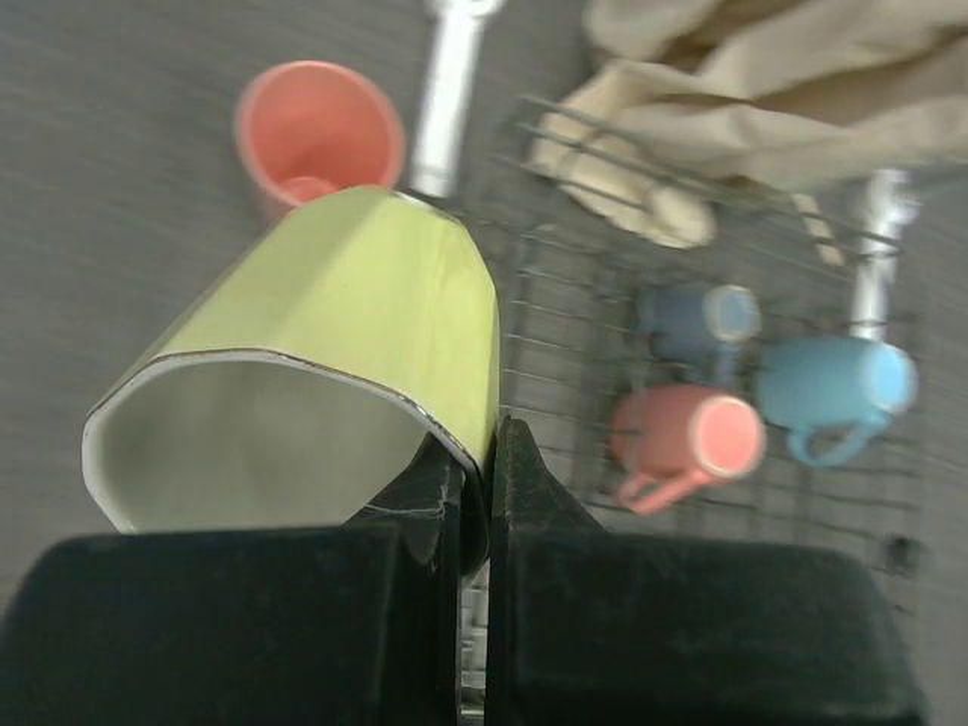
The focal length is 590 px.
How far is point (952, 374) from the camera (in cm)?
67.5
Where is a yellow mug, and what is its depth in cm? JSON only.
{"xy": [344, 341], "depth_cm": 10.7}
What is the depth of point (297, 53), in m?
0.45
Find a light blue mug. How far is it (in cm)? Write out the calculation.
Location: (814, 384)
Edge pixels: (836, 338), (836, 465)
Apparent size = 465 - 338 = 127 px
Real size: about 11.5 cm
Depth = focal length * real size / apparent size = 590 * 11.5 / 127 = 53.4 cm
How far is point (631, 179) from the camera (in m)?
0.51
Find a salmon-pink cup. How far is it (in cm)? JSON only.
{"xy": [318, 129], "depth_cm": 37.9}
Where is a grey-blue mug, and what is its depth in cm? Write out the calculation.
Location: (698, 325)
Edge pixels: (643, 335), (752, 335)
Apparent size = 752 - 643 = 109 px
Real size: about 8.6 cm
Depth = focal length * real size / apparent size = 590 * 8.6 / 109 = 46.6 cm
